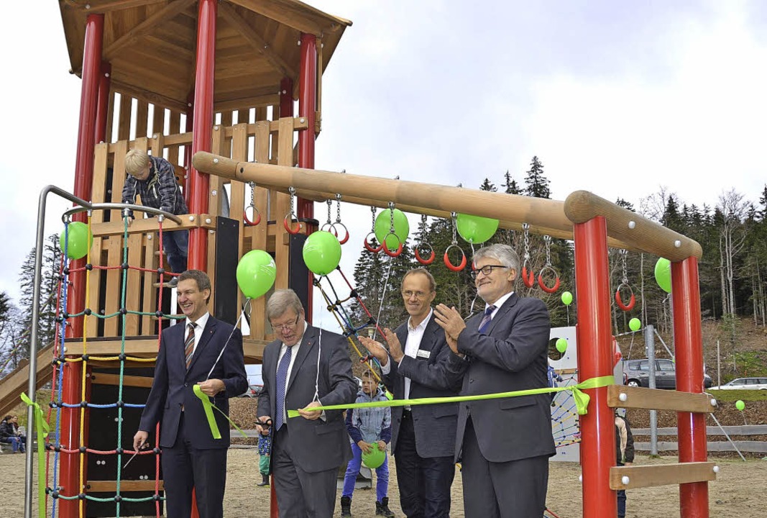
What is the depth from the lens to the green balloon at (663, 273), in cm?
523.0
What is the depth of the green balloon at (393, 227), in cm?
532.4
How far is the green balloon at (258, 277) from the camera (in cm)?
541.8
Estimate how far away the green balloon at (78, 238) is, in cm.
604.3
